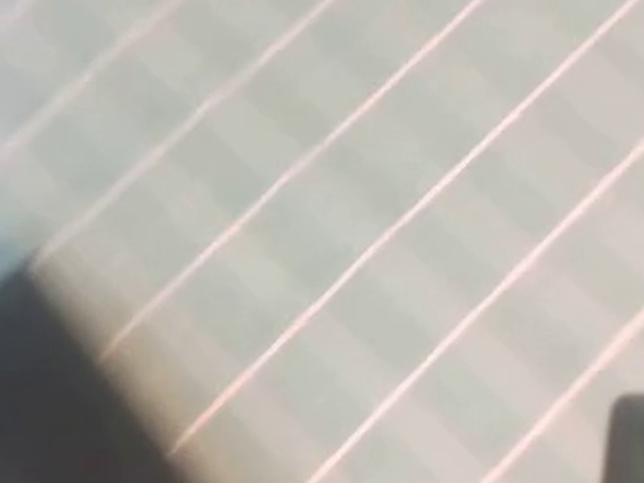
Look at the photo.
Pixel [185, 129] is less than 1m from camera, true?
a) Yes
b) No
a
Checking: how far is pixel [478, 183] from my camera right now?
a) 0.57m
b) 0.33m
a
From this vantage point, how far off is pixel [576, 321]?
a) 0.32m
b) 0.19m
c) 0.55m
c
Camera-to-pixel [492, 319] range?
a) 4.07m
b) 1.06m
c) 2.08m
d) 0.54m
d
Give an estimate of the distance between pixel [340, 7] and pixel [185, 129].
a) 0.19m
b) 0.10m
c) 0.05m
b
